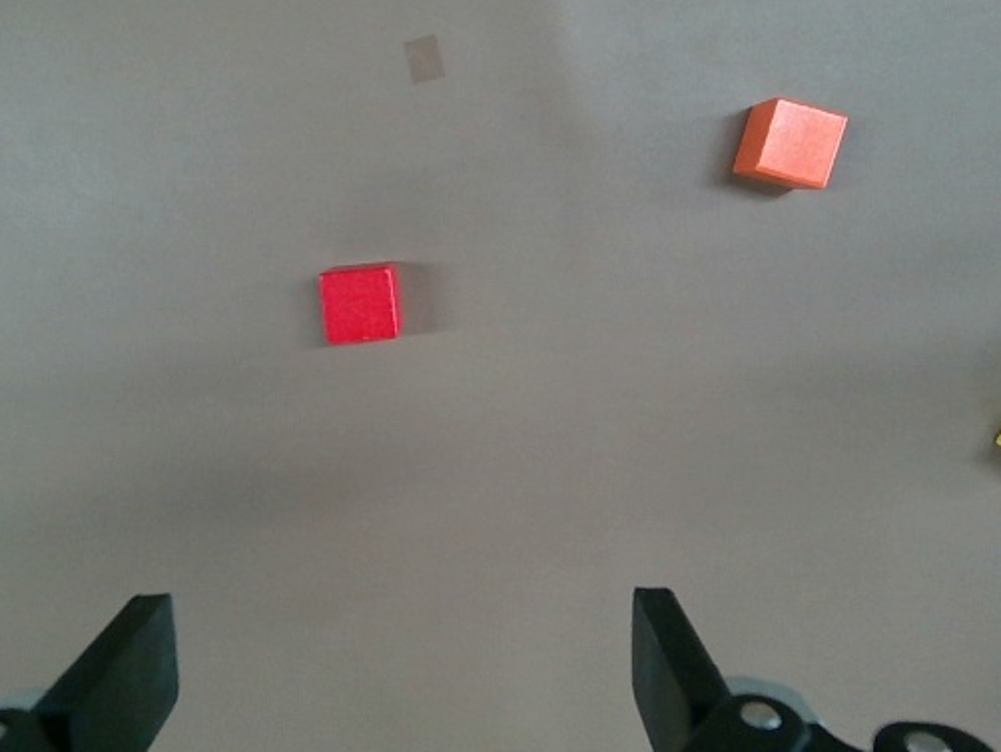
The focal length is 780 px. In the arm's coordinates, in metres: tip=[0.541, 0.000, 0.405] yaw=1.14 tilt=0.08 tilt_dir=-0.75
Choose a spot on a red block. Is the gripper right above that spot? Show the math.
Red block: at (361, 308)
Going straight down, the gripper lands at: (457, 306)
Offset right in the image ≈ -0.063 m
Offset up in the image ≈ 0.008 m
Image right, in the arm's axes = (cos(yaw), sin(yaw)) = (cos(1.14), sin(1.14)) = (0.418, 0.909)
Image up, in the arm's axes = (-sin(yaw), cos(yaw)) = (-0.909, 0.418)
Move = offset right × image right + offset up × image up = -0.063 × (0.418, 0.909) + 0.008 × (-0.909, 0.418) = (-0.034, -0.054) m
Goal = tip + move = (0.541, 0.000) + (-0.034, -0.054) = (0.507, -0.054) m
Distance to move = √((-0.034)² + (-0.054)²) = 0.064 m
Lined up (within 0.02 m)? 0.064 ≥ 0.02, so no
